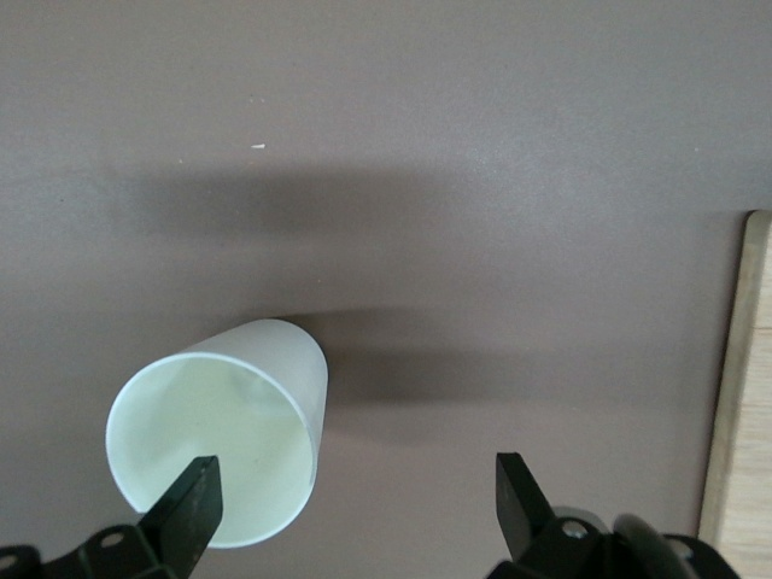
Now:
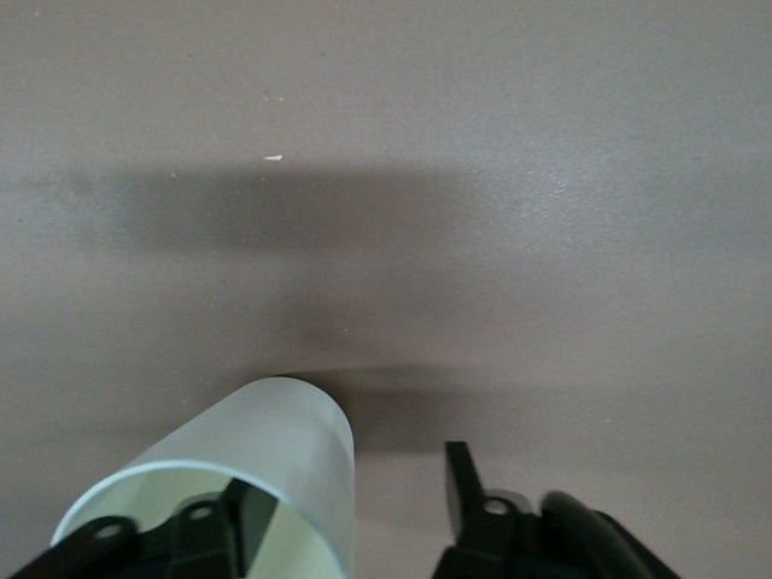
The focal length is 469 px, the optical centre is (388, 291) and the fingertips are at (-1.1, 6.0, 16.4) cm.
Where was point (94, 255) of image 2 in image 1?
[120, 226]
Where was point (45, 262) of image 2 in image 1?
[81, 233]
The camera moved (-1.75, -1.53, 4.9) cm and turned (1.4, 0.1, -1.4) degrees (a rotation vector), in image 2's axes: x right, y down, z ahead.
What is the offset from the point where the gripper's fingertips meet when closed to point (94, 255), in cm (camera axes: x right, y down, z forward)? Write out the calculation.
Match in image 1: (120, 226)
Lens distortion: small
With the camera's turn undone = (120, 226) rotated by (-1.4, -0.1, 1.4) degrees = (121, 231)
Parallax in x = 121 - 94 = 27 px
Pixels from centre = 121 - 388 = -267 px
Depth = (focal length · move right - pixels from centre · move ahead) / parallax = (469 · (-1.75) - (-267) · 4.9) / 27 = (-820.75 - (-1308.3)) / 27 = 487.55 / 27 = 18.1 cm
Right of the camera ≈ -11.5 cm
Down from the camera ≈ -1.4 cm
From the fingertips = (right, down, depth) - fingertips = (-11.5, -1.4, 18.1) - (-1.1, 6.0, 16.4) = (-10.4, -7.4, 1.7) cm
Between the fingers? no
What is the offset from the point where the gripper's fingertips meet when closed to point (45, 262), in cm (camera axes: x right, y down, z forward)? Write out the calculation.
Match in image 1: (81, 233)
Lens distortion: small
With the camera's turn undone = (81, 233) rotated by (-1.4, -0.1, 1.4) degrees = (82, 237)
Parallax in x = 82 - 45 = 37 px
Pixels from centre = 82 - 388 = -306 px
Depth = (focal length · move right - pixels from centre · move ahead) / parallax = (469 · (-1.75) - (-306) · 4.9) / 37 = (-820.75 - (-1499.4)) / 37 = 678.65 / 37 = 18.3 cm
Right of the camera ≈ -13.6 cm
Down from the camera ≈ -1.2 cm
From the fingertips = (right, down, depth) - fingertips = (-13.6, -1.2, 18.3) - (-1.1, 6.0, 16.4) = (-12.5, -7.2, 1.9) cm
Between the fingers? no
